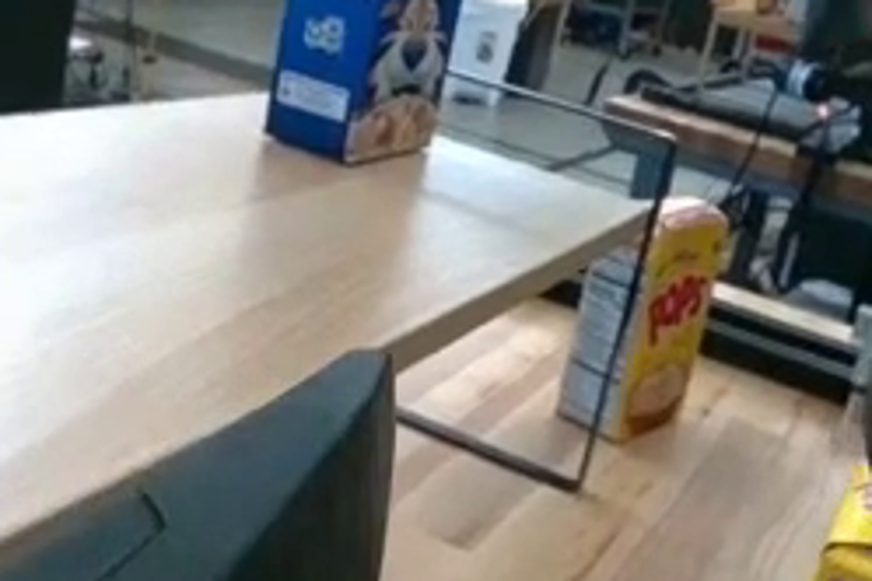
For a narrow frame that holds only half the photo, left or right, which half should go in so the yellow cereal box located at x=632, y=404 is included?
right

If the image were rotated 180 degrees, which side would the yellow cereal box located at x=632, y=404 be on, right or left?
left

